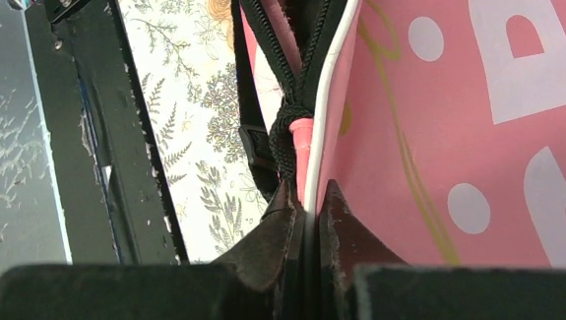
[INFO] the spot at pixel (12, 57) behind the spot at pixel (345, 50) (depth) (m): 0.39
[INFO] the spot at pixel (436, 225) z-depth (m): 0.16
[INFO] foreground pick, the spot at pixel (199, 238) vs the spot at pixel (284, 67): spot at pixel (284, 67)
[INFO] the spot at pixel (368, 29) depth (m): 0.17
